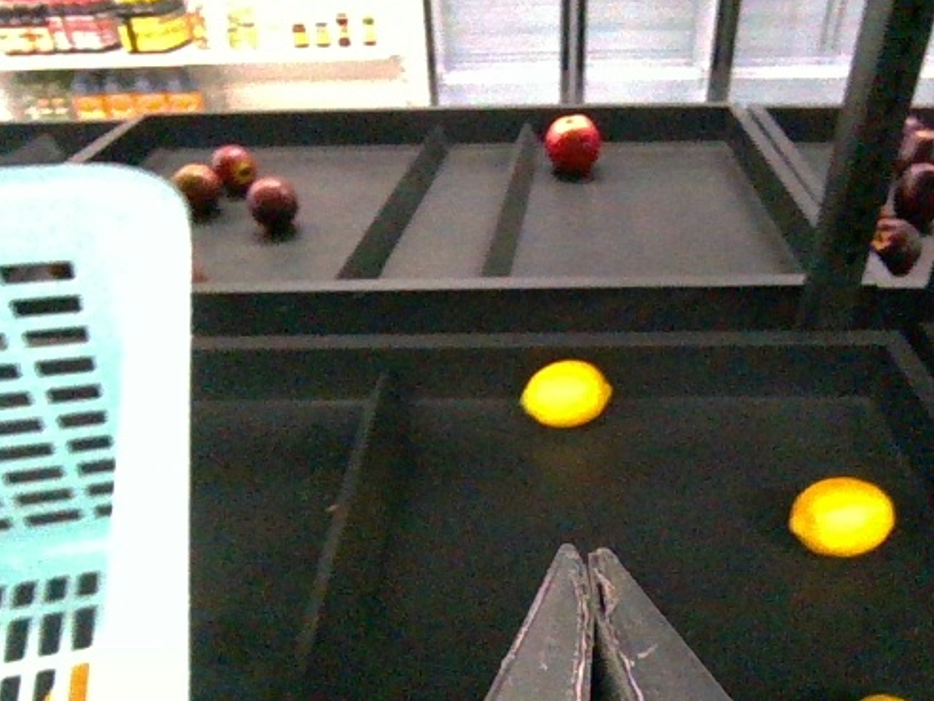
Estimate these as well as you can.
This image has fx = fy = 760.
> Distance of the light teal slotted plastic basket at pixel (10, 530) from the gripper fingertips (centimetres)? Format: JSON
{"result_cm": 35.6}
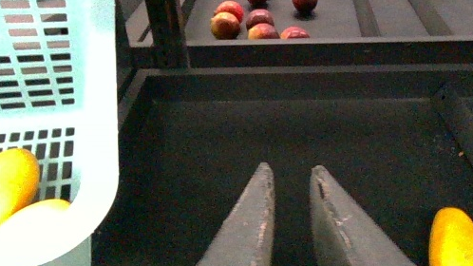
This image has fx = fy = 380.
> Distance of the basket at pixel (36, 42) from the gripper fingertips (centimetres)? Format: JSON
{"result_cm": 35.0}
